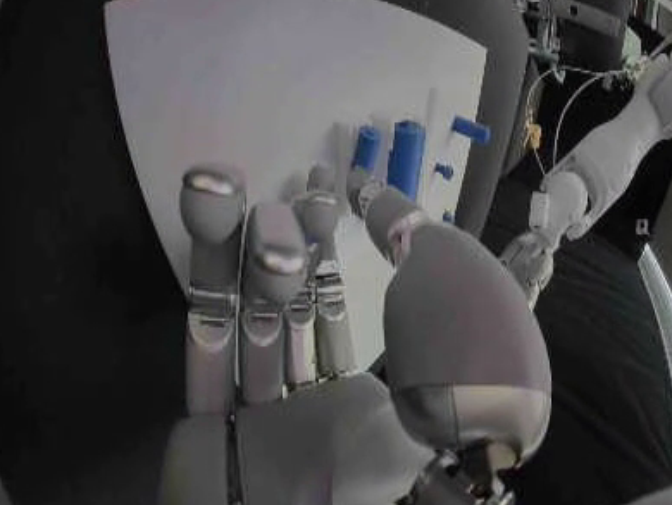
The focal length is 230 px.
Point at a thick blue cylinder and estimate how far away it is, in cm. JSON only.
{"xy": [410, 138], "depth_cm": 15.1}
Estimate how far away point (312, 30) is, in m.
0.102
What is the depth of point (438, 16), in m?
0.165
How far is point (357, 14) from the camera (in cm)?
11.4
